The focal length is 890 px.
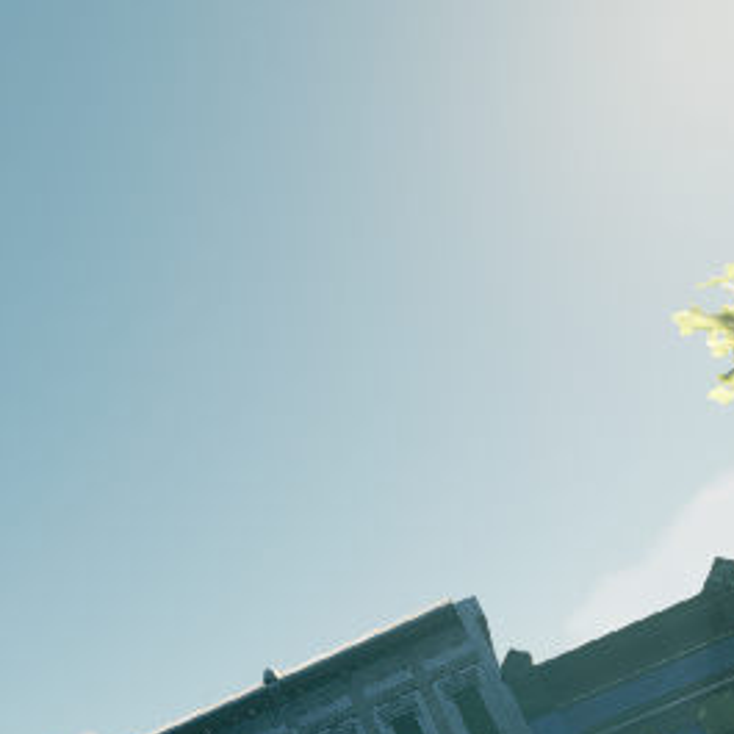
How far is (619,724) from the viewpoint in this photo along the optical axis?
18.6 meters

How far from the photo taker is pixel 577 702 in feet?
62.4

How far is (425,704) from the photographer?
2024 centimetres

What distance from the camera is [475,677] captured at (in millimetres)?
20325

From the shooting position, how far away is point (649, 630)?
19.4 metres

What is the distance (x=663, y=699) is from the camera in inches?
736

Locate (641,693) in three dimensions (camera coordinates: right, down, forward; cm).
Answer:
(604, 734, 1907)

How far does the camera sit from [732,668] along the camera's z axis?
61.8ft

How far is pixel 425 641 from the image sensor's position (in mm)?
20958

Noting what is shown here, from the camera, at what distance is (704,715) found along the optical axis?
18.6 metres

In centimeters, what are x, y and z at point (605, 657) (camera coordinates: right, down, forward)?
(529, 662, 1936)
